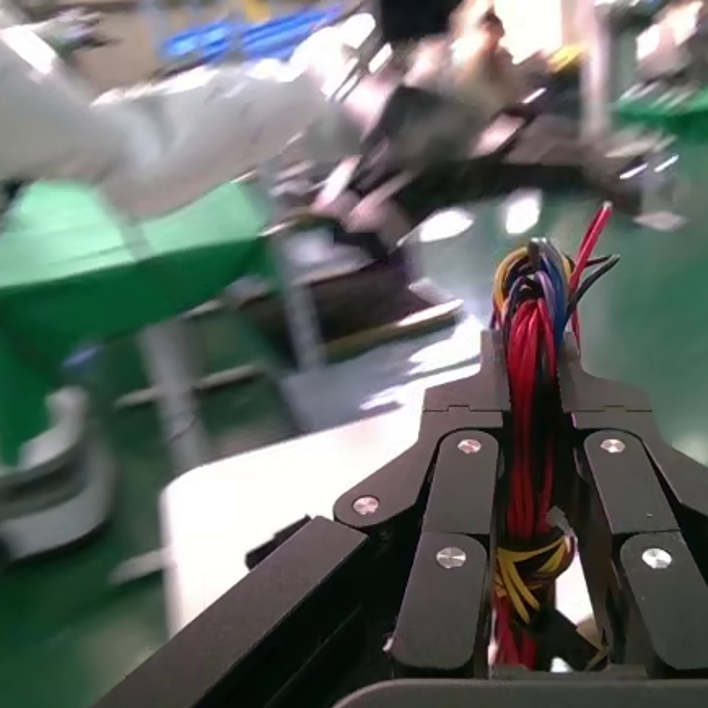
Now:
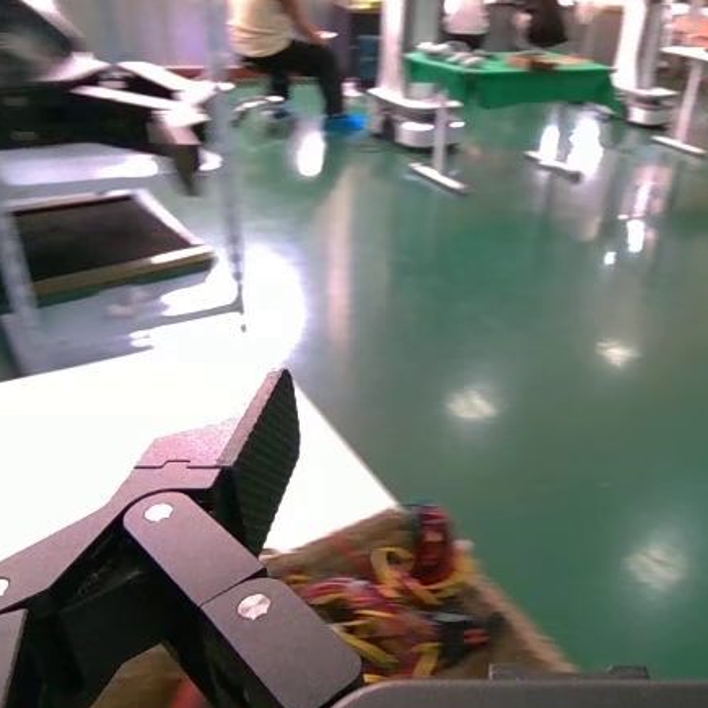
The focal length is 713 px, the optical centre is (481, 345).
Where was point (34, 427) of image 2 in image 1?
[344, 471]
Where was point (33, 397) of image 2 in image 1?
[338, 445]
